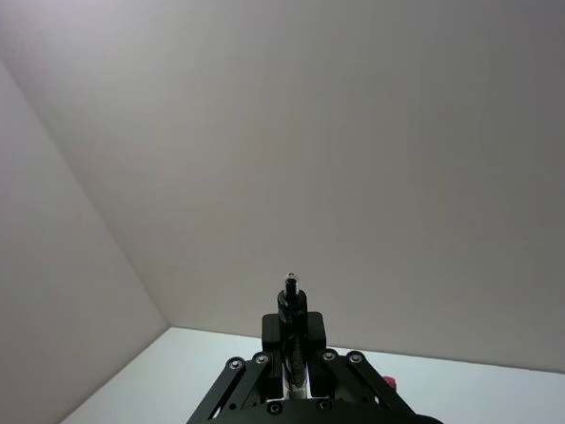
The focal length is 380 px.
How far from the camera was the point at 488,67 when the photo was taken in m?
0.31

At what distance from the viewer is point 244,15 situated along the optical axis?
1.338 ft

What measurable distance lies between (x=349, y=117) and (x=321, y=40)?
0.274 ft

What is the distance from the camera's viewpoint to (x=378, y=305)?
0.53 metres

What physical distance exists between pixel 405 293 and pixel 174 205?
1.345ft

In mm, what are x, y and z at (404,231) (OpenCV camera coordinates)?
(144, 23, 442)

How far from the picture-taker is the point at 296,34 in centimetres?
38.7

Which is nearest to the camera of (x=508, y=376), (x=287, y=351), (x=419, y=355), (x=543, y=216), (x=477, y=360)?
(x=287, y=351)

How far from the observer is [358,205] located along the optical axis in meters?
0.46

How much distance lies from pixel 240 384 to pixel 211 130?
432mm

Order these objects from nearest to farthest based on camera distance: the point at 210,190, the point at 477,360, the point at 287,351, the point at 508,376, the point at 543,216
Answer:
1. the point at 287,351
2. the point at 543,216
3. the point at 508,376
4. the point at 477,360
5. the point at 210,190

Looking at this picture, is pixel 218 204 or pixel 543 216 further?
pixel 218 204

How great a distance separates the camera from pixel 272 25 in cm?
39.7

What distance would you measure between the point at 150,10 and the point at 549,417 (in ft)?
2.09

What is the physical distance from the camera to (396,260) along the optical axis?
0.47m

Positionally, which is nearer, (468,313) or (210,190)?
(468,313)

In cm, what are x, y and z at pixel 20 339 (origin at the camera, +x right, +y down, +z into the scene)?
(-51.4, 25.1, 72.7)

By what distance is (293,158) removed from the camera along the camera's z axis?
18.67 inches

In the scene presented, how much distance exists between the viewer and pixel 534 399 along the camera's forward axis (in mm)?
387

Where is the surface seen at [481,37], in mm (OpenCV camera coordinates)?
(163, -143, 304)

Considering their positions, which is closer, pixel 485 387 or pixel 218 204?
pixel 485 387

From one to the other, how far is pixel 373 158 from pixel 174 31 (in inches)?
11.63

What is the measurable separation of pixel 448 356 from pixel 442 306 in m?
0.08
